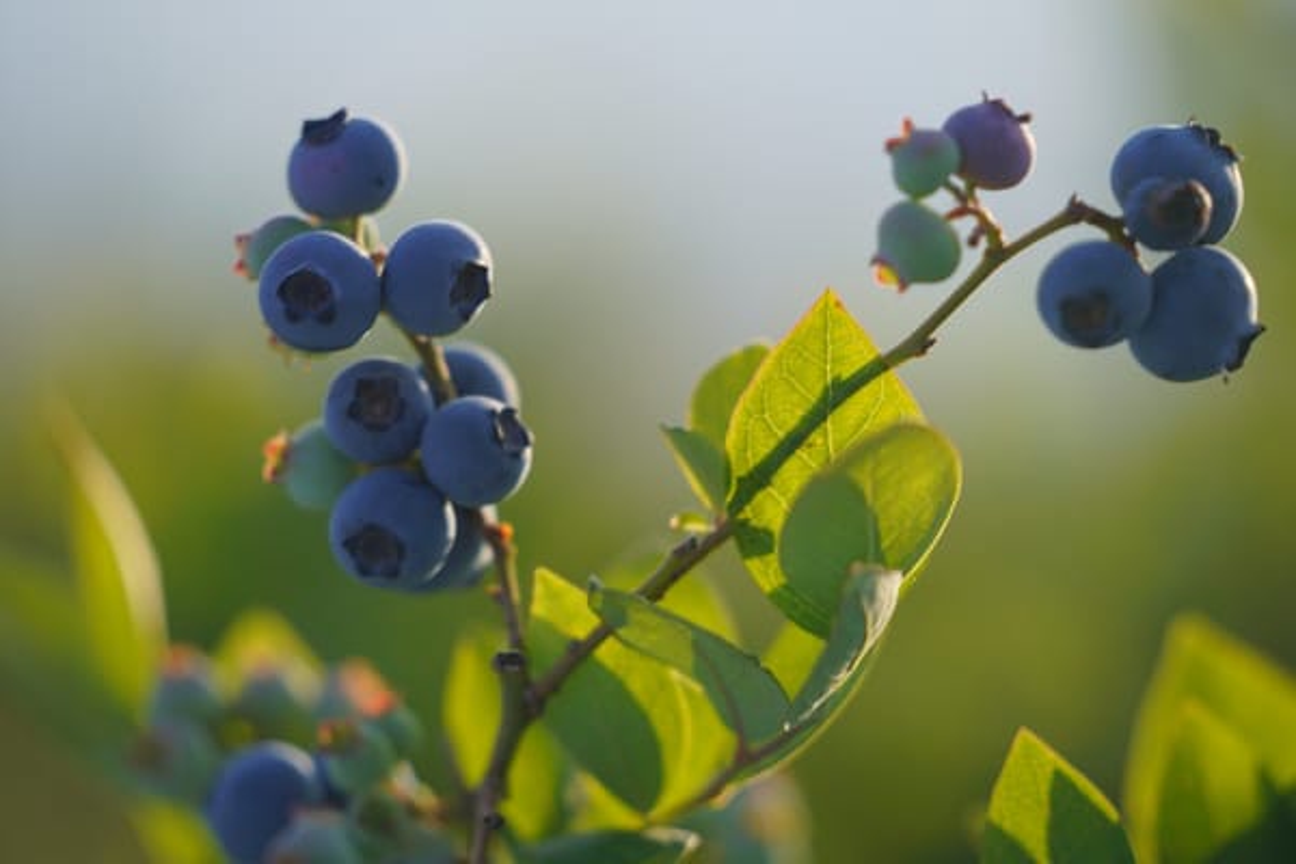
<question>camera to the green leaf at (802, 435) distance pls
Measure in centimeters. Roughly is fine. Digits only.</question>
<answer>27</answer>
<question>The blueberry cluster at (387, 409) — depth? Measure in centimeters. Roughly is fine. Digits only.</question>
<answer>29</answer>
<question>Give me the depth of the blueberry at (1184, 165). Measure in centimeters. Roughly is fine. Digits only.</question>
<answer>28</answer>
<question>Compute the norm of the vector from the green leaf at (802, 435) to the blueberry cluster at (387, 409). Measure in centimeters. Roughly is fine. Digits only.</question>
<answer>5</answer>
